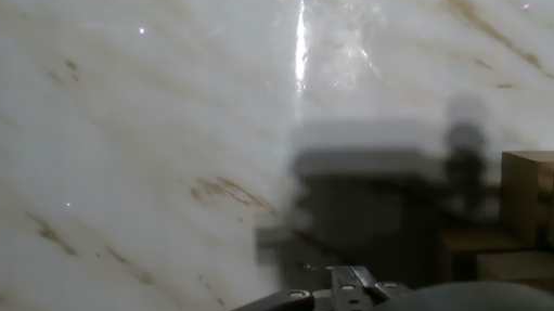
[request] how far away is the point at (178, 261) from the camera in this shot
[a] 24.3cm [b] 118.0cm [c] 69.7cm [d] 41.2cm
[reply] [d]
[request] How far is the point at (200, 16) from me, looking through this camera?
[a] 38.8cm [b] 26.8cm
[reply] [a]
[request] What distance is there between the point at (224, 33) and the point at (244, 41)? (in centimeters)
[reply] 1.7cm.
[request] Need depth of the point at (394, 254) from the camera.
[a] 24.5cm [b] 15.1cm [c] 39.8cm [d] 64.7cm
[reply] [c]
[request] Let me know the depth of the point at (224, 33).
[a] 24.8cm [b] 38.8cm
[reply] [b]
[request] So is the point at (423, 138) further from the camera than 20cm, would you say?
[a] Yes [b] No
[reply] [a]
